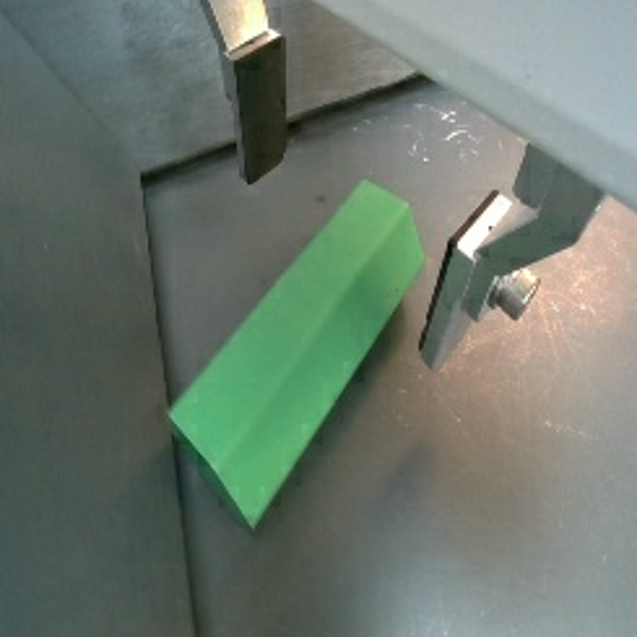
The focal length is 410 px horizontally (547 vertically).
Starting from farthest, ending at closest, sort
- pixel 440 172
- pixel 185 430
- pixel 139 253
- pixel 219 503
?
pixel 440 172
pixel 139 253
pixel 219 503
pixel 185 430

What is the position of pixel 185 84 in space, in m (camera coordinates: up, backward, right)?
(0.098, -0.225, -0.074)

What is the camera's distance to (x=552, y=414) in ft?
0.494

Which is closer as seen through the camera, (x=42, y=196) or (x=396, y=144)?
(x=42, y=196)

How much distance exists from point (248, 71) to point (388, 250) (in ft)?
0.239

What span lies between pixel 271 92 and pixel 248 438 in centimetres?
10.5

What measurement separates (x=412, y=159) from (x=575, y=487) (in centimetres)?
14.6

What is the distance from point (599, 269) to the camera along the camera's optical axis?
0.598ft

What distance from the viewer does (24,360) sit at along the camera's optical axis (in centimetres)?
12.0

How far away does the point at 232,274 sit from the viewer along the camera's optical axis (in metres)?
0.194

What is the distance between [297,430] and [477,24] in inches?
3.73

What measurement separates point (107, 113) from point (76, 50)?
0.027 m

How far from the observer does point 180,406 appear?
119 millimetres

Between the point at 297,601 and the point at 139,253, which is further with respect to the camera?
the point at 139,253

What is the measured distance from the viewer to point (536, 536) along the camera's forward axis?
13.1 cm

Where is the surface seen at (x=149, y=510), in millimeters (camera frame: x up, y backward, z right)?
(-45, -125, -53)

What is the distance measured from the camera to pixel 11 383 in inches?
4.46

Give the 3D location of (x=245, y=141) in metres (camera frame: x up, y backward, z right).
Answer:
(0.054, -0.166, -0.030)

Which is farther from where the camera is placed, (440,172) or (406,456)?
(440,172)

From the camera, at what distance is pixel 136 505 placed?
0.123 metres

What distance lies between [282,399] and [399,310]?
7.4 cm

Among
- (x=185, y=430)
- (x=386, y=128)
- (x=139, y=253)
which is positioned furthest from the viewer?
(x=386, y=128)

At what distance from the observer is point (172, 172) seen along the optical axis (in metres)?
0.232
